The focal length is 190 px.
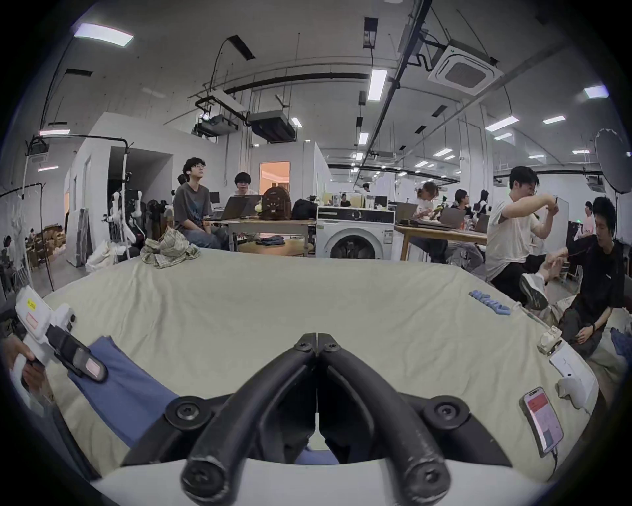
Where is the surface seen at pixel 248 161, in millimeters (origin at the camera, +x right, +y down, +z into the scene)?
(-2380, -3205, 5799)

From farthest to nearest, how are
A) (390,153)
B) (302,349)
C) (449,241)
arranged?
(390,153) > (449,241) > (302,349)

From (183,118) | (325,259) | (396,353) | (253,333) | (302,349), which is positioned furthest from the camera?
(183,118)

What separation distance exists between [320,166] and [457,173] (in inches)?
222.23

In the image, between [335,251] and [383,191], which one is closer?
[335,251]

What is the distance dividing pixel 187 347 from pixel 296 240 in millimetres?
1935

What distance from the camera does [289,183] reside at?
607.9cm

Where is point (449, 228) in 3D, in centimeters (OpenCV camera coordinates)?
(110.1, -20.2, 127.8)

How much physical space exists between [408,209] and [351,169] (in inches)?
255.32

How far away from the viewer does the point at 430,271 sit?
32.17 inches

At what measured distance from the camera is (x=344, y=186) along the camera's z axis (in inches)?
296.01

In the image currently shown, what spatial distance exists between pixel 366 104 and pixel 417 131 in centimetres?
288.2

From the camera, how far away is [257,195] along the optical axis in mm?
1685

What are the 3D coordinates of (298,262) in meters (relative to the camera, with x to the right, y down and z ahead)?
(-0.087, 0.045, 0.929)

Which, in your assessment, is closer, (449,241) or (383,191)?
(449,241)

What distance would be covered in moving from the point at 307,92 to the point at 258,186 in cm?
378.7

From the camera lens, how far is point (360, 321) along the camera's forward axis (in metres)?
0.442

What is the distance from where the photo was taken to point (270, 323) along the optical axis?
1.386ft

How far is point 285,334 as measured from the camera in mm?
390

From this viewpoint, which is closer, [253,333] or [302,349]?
[302,349]

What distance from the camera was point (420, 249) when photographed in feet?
7.413

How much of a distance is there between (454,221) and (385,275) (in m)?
1.376

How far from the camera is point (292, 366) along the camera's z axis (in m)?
0.073
